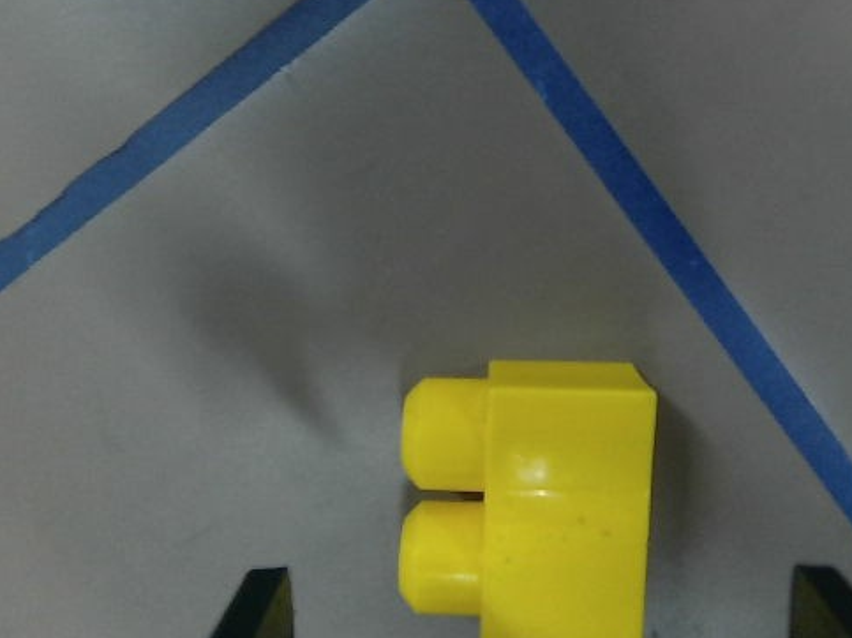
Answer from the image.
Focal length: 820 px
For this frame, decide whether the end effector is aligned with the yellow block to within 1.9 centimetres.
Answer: Yep
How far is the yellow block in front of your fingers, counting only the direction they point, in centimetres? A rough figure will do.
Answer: It's 3 centimetres.
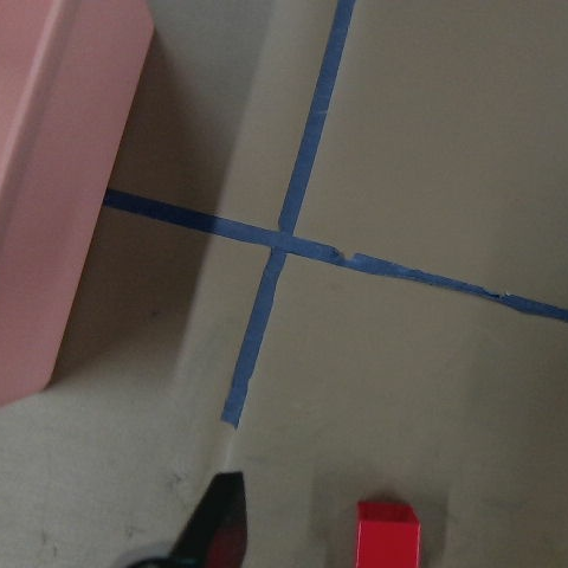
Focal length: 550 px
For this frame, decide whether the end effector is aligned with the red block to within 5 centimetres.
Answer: Nope
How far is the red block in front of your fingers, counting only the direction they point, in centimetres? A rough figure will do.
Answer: It's 10 centimetres.
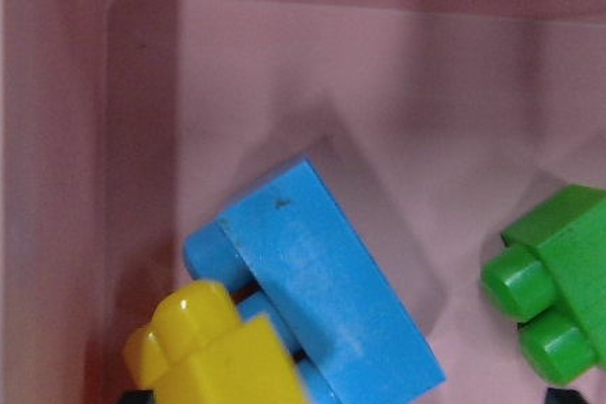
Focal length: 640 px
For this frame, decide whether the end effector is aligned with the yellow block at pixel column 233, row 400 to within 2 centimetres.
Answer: Nope
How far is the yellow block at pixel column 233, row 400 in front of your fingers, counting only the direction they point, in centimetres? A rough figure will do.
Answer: It's 3 centimetres.
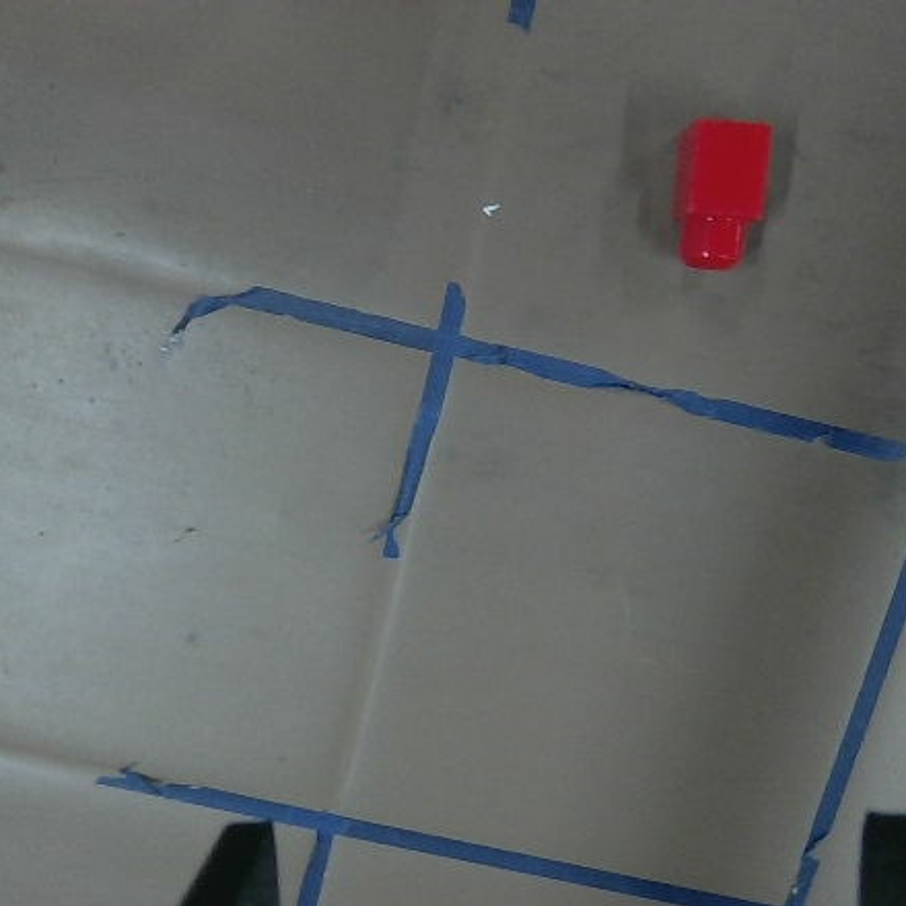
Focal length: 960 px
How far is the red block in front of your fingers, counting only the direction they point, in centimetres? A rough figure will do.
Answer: It's 24 centimetres.
